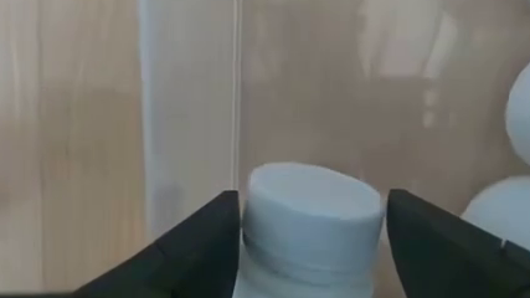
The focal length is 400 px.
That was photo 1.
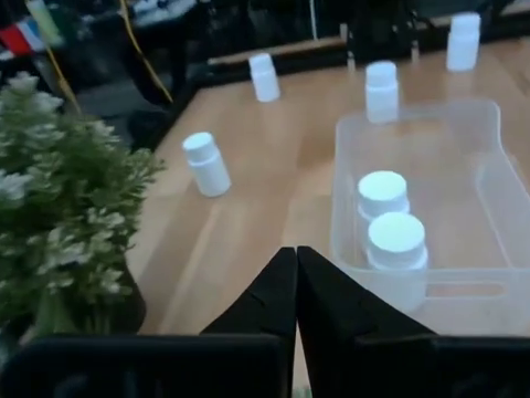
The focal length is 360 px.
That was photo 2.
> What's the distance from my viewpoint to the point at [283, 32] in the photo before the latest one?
11.8 centimeters
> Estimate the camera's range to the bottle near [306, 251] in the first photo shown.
9.5 centimeters
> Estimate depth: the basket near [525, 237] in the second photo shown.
26.5 centimeters
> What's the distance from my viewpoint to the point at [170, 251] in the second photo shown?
39.2 centimeters
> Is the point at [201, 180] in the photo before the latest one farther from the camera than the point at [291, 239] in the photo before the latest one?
yes
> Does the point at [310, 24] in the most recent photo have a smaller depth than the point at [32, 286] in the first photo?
no
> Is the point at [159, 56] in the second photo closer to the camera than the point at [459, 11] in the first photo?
no
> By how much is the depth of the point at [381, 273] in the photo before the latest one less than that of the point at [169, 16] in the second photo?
182.4 centimeters
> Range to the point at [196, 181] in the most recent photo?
48.7 centimeters
